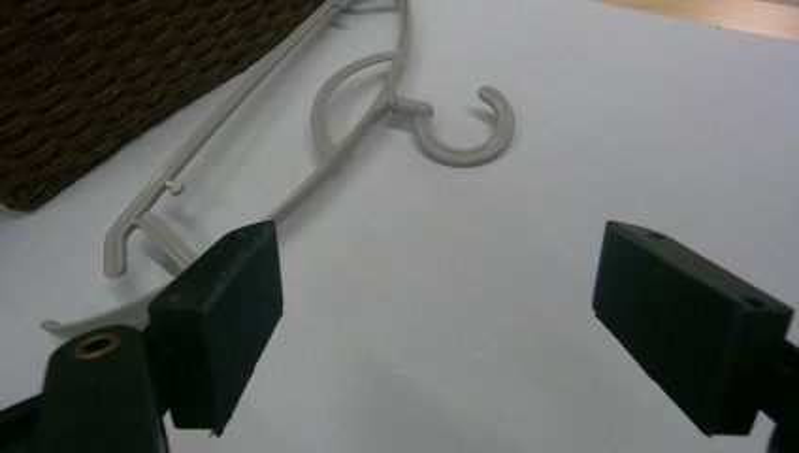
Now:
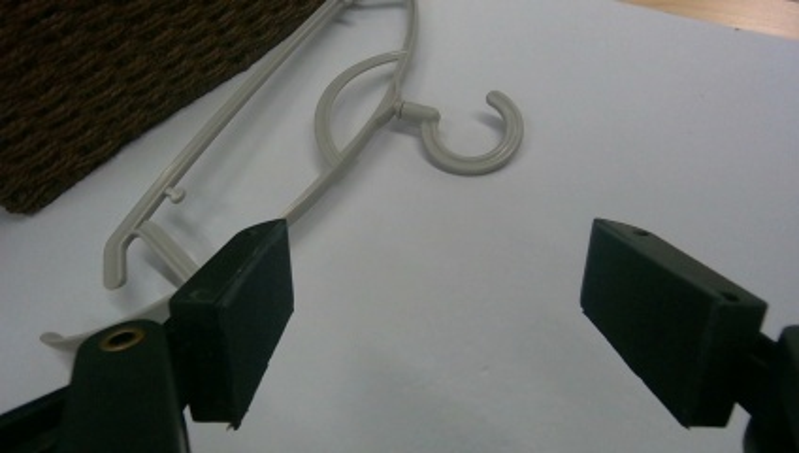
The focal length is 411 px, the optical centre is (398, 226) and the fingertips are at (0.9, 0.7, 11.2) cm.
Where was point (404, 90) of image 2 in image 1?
[398, 87]
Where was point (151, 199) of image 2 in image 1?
[150, 192]
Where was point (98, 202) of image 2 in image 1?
[98, 198]
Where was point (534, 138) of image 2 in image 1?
[525, 132]
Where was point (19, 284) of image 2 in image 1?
[20, 275]
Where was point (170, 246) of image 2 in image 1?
[170, 236]
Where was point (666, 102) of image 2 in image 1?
[653, 97]
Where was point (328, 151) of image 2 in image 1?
[325, 146]
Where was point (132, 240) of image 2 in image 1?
[133, 231]
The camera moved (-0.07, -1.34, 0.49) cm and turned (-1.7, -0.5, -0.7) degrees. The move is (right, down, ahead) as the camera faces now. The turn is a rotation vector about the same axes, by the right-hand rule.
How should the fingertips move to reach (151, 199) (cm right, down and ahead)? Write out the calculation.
Same point in image 1: (150, 192)
Lens distortion: small
Without the rotation = (150, 192) rotated by (1.7, 0.5, 0.7) degrees = (155, 177)
Disparity in y = 177 - 199 = -22 px
Pixels from centre = 177 - 226 = -49 px
Depth = (focal length × move down - pixels from centre × move ahead) / disparity = (411 × (-1.34) - (-49) × 0.49) / (-22) = (-550.74 - (-24.01)) / (-22) = -526.73 / (-22) = 23.9 cm
Right of the camera ≈ -14.5 cm
Down from the camera ≈ -1.6 cm
From the fingertips = (right, down, depth) - fingertips = (-14.5, -1.6, 23.9) - (0.9, 0.7, 11.2) = (-15.4, -2.3, 12.7) cm
If I closed now, would that point be between the fingertips? no
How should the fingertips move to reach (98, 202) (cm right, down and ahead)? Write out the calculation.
Same point in image 1: (98, 198)
Lens distortion: small
Without the rotation = (98, 198) rotated by (1.7, 0.5, 0.7) degrees = (103, 182)
Disparity in y = 182 - 202 = -20 px
Pixels from centre = 182 - 226 = -44 px
Depth = (focal length × move down - pixels from centre × move ahead) / disparity = (411 × (-1.34) - (-44) × 0.49) / (-20) = (-550.74 - (-21.56)) / (-20) = -529.18 / (-20) = 26.5 cm
Right of the camera ≈ -19.6 cm
Down from the camera ≈ -1.5 cm
From the fingertips = (right, down, depth) - fingertips = (-19.6, -1.5, 26.5) - (0.9, 0.7, 11.2) = (-20.5, -2.2, 15.3) cm
If I closed now, would that point be between the fingertips? no
